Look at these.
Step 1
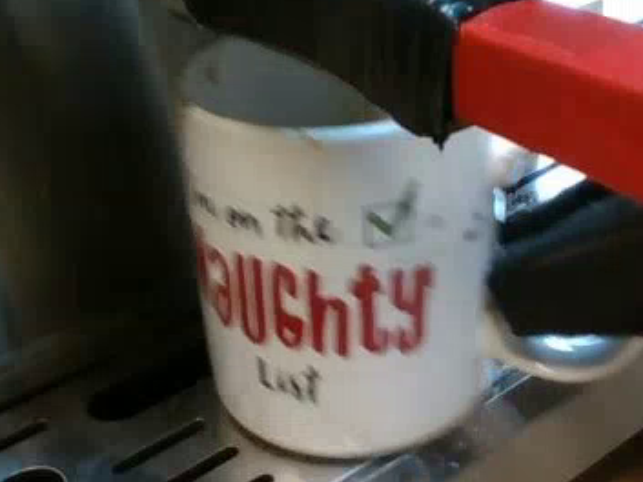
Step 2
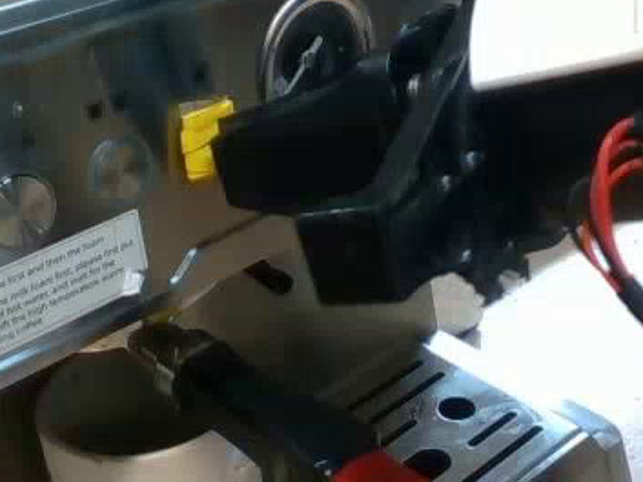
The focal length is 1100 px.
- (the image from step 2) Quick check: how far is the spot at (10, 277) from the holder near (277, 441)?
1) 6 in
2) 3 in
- 2) 3 in
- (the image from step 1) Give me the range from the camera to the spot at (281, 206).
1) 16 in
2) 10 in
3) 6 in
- 2) 10 in
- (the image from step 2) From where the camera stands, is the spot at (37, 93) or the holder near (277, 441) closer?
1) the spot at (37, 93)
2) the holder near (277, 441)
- 1) the spot at (37, 93)
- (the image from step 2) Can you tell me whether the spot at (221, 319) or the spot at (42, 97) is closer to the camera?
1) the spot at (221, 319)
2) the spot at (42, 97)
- 2) the spot at (42, 97)
